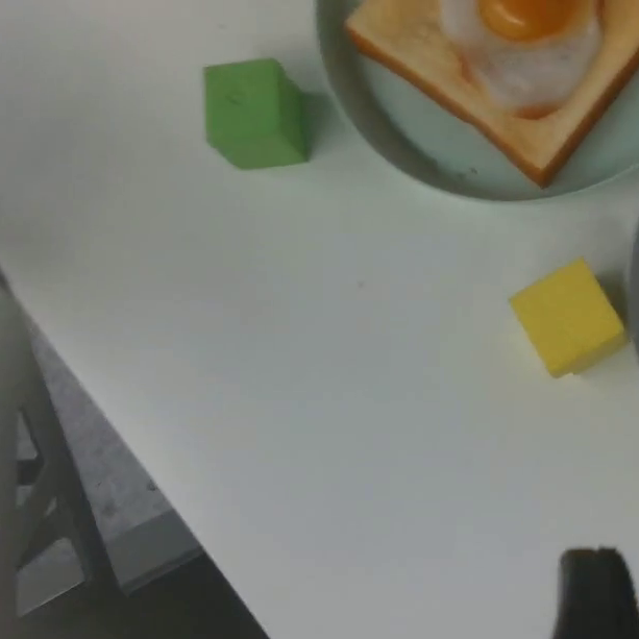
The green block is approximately 45 mm in width.
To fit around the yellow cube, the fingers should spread 34 mm.
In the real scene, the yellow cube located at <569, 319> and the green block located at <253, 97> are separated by 173 mm, point to point.
